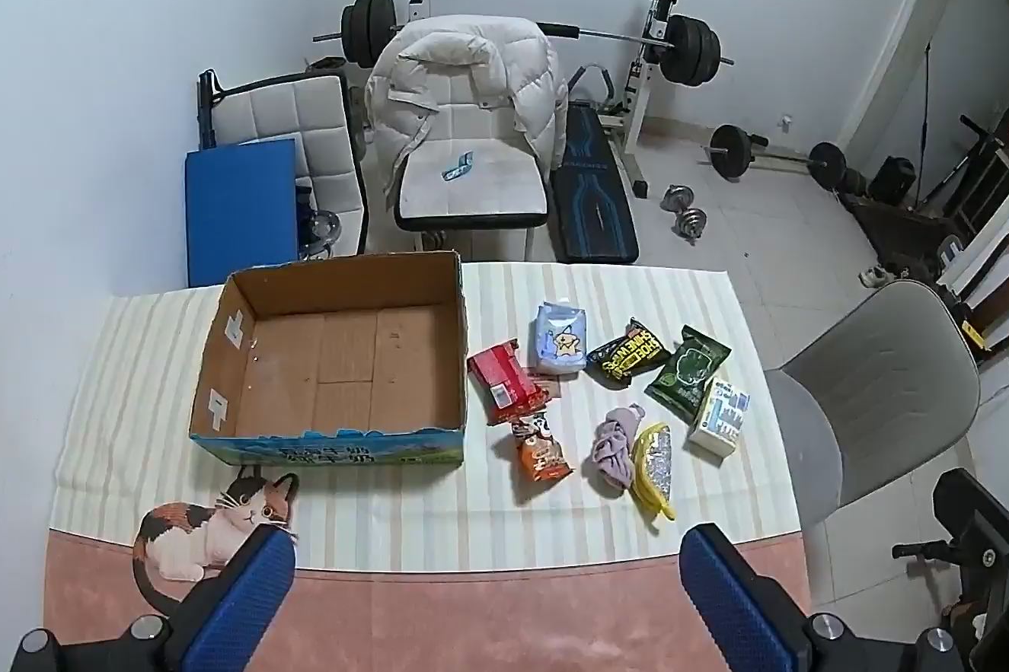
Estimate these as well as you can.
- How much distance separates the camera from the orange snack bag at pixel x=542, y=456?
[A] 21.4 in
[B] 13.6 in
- [A]
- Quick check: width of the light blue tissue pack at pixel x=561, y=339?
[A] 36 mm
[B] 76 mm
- [B]
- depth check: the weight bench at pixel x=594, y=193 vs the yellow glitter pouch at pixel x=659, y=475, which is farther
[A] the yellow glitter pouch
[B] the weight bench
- [B]
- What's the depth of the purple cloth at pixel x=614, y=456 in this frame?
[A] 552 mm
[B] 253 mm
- [A]
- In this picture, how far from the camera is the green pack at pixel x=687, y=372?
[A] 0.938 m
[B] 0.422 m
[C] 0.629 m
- [C]
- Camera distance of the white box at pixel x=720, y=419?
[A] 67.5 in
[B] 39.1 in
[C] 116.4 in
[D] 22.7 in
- [D]
